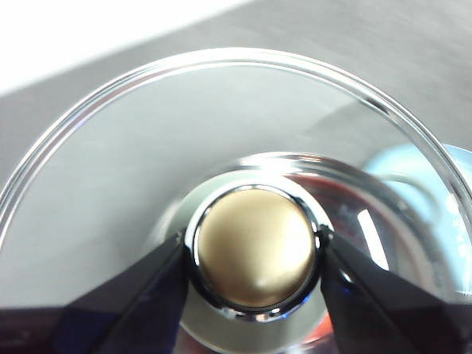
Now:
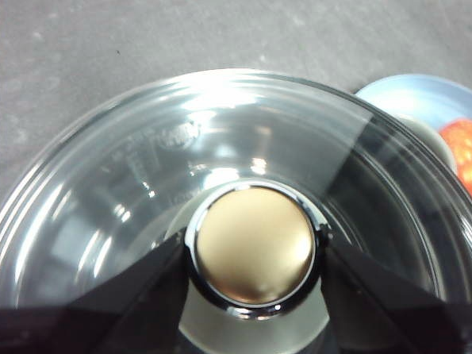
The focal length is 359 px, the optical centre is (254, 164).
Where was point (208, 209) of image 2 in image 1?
moved
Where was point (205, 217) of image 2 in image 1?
moved
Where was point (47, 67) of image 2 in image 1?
[169, 156]
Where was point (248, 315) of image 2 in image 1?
moved
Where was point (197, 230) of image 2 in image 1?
moved
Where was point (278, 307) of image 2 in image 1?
moved
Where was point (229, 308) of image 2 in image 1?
moved
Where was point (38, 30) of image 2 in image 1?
[161, 132]
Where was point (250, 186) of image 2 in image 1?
moved
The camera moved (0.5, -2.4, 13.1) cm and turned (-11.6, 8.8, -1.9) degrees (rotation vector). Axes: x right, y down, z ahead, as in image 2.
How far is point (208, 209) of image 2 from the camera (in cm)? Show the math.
Same point in image 1: it moved, so can't triangulate
Depth ~ 11.3 cm
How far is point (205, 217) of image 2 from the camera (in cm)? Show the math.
Same point in image 1: it moved, so can't triangulate
Depth ~ 11.2 cm
